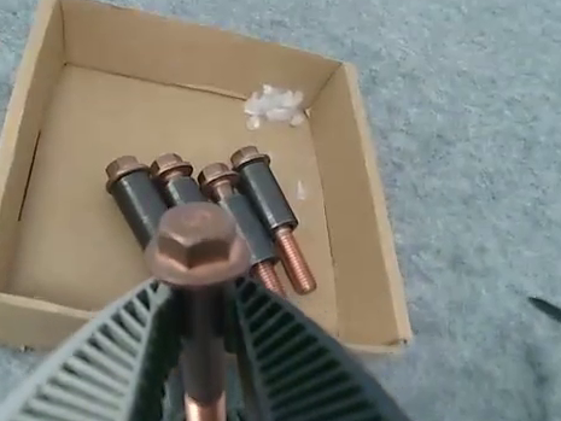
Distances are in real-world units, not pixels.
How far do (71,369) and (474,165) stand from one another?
308 millimetres

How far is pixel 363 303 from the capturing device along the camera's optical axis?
23.5cm

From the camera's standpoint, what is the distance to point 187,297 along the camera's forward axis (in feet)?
0.356

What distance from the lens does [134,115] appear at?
0.270 metres

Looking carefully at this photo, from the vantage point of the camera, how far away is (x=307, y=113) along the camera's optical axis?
310 mm

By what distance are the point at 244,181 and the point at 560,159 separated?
24.6cm

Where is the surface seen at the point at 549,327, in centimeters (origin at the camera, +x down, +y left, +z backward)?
(6.1, -13.9, -29.3)

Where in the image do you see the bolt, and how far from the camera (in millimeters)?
[199,243], 102 millimeters

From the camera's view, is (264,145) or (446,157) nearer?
(264,145)

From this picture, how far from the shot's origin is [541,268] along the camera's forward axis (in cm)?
31.8

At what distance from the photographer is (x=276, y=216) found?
0.809 feet

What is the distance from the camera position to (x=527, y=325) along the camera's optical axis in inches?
11.37

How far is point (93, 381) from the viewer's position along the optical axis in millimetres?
88

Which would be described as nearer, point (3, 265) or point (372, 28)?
point (3, 265)

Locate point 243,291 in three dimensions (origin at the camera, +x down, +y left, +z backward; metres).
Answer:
(0.017, 0.008, -0.113)

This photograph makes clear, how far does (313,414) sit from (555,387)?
234mm

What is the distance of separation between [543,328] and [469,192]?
87mm

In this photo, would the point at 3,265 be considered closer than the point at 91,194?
Yes
